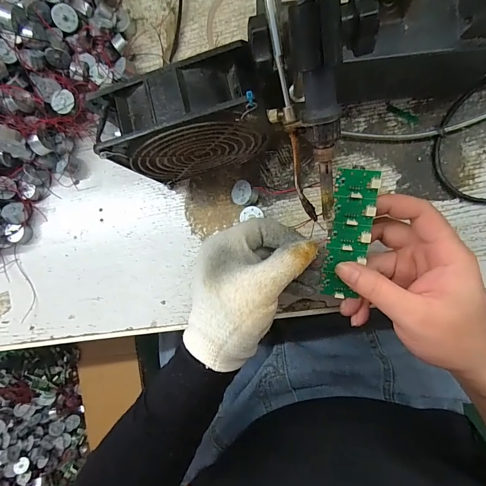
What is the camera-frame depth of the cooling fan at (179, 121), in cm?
26.1
